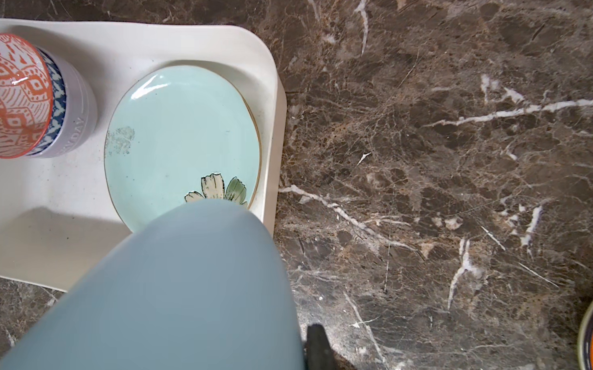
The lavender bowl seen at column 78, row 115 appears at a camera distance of 0.30 m.
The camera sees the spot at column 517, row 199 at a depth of 0.26 m.
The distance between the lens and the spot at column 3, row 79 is 0.30 m.
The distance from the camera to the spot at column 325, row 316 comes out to 0.30 m.
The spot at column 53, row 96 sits 0.27 m from the camera.
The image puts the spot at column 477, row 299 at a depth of 0.27 m.
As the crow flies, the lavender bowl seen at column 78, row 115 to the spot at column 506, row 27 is 0.45 m.
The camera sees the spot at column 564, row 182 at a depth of 0.26 m.
